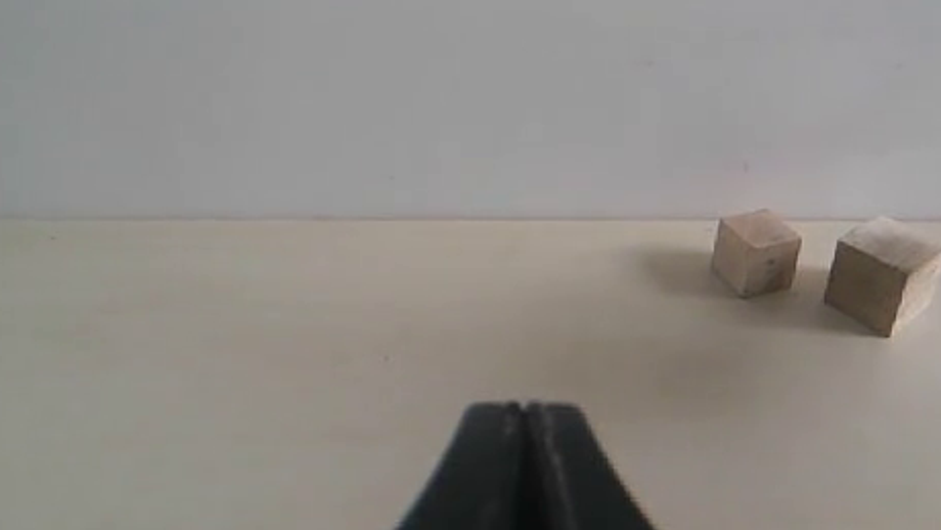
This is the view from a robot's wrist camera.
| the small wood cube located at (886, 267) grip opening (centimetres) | 7.0 |
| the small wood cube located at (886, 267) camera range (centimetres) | 62.2 |
